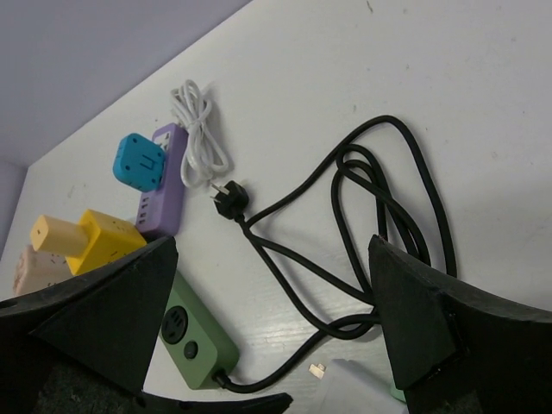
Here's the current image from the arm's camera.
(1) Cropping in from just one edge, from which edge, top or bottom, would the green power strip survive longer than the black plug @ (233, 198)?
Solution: top
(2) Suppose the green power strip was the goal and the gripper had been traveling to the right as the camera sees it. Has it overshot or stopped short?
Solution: overshot
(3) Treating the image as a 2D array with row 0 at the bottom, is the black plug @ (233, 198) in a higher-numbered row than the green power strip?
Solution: yes
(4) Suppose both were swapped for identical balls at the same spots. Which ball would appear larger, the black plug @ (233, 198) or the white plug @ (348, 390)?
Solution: the white plug
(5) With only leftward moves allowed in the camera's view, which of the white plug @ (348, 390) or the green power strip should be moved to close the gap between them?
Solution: the white plug
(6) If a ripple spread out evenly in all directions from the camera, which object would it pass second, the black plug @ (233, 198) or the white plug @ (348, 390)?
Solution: the black plug
